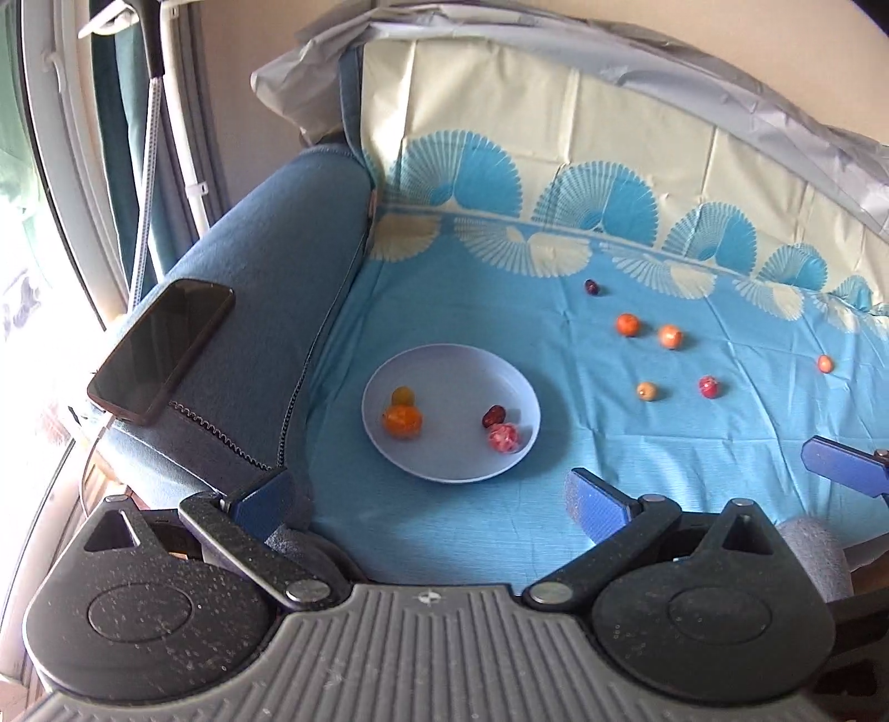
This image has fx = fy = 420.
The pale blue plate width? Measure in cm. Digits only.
19.7
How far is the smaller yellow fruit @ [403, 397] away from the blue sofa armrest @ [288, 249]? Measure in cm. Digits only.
22.5
